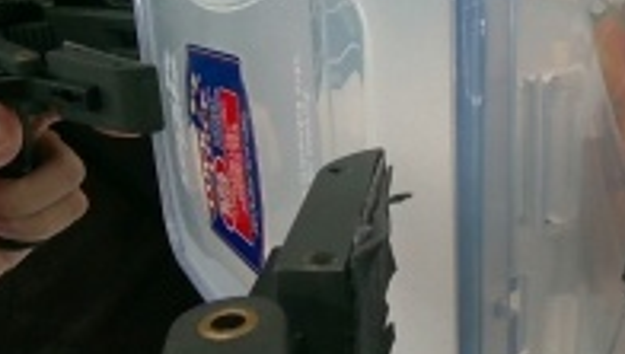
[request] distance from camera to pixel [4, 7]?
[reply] 29.6 centimetres.
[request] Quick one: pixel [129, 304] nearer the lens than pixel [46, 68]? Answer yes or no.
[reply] No.
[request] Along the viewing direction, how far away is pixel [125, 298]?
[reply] 137.9 centimetres.
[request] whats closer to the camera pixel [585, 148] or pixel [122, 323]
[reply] Pixel [585, 148].
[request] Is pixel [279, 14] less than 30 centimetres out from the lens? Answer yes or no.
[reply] Yes.
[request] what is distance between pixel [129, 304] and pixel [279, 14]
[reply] 127.8 centimetres.
